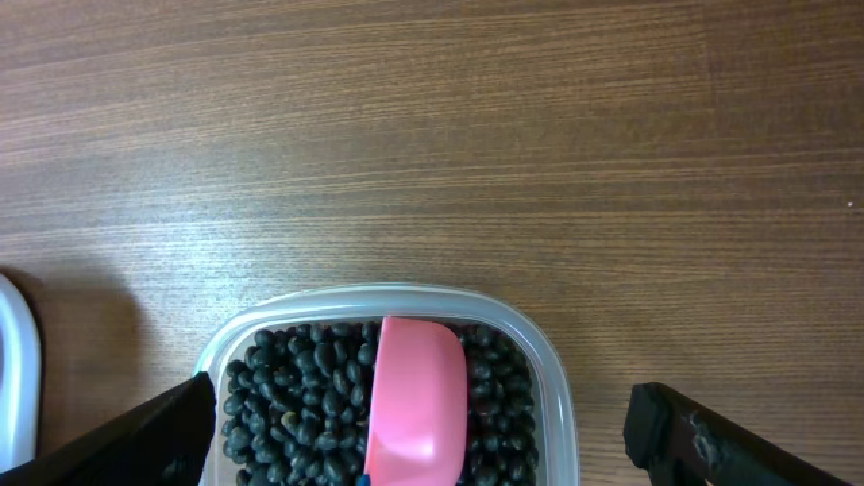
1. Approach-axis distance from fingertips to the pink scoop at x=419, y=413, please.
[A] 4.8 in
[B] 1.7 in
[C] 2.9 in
B
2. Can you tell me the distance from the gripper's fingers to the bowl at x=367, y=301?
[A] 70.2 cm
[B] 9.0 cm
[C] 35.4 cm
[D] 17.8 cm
B
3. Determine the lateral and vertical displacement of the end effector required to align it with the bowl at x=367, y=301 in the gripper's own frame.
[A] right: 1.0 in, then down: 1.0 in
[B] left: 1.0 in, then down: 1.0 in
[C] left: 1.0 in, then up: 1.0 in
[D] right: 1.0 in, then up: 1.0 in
B
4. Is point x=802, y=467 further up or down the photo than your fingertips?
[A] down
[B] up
A
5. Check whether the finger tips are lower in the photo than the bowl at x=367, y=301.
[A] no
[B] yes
B
